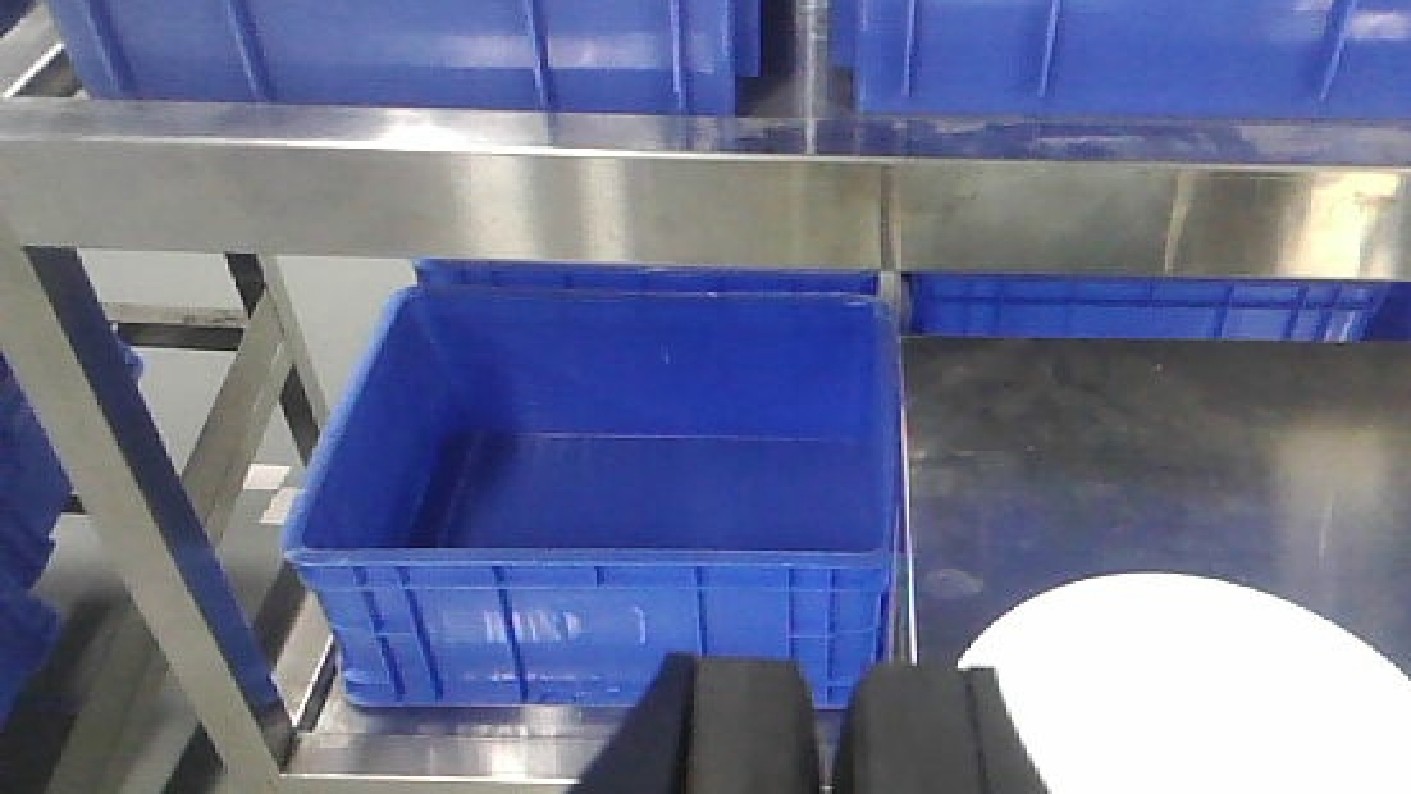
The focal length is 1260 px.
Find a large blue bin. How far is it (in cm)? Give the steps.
Position in the image: (339, 8)
Edge pixels: (55, 12), (759, 12)
Size in pixels = 759 − 55 = 704 px
Actual size ≈ 31.2 cm
Distance from the camera = focal length × actual size / size in pixels = 1260 × 31.2 / 704 = 55.8 cm
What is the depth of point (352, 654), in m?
0.932
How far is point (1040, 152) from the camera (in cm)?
56.5
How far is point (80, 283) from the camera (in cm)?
65.1
